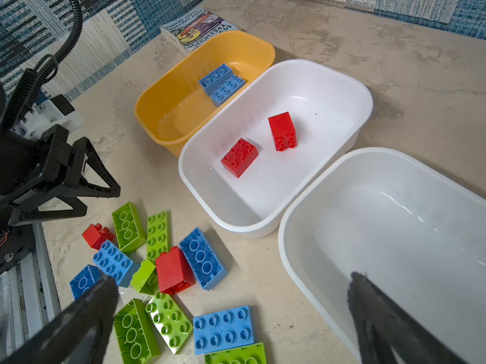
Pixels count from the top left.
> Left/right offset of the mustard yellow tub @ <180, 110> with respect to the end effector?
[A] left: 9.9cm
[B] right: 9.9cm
[A] left: 9.9cm
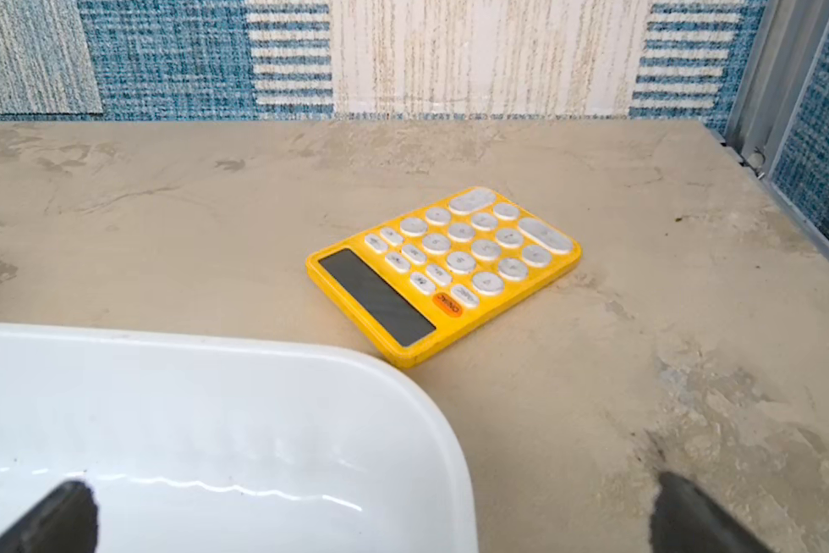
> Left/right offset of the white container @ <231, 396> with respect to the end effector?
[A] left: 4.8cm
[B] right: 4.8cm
[A] left: 4.8cm
